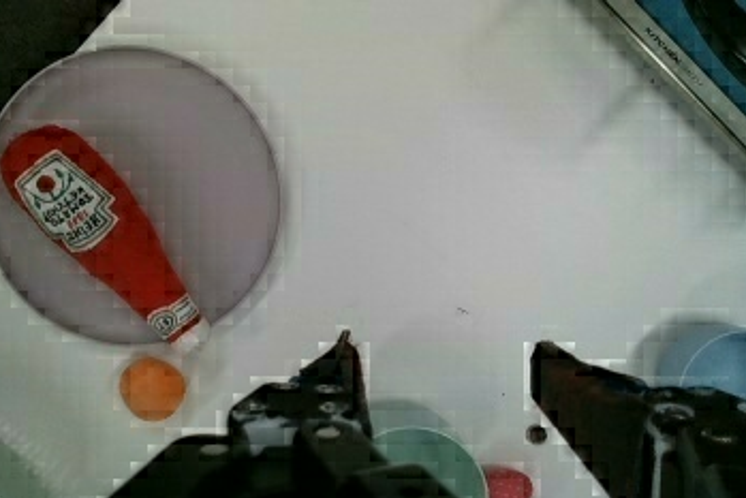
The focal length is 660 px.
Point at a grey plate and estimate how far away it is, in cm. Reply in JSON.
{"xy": [210, 169], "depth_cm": 54.1}
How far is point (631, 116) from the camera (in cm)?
57.4
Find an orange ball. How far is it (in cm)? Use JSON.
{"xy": [152, 387], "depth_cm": 53.9}
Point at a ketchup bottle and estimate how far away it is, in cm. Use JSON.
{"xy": [97, 227], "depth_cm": 50.3}
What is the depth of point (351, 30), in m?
0.568
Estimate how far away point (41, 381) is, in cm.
55.4
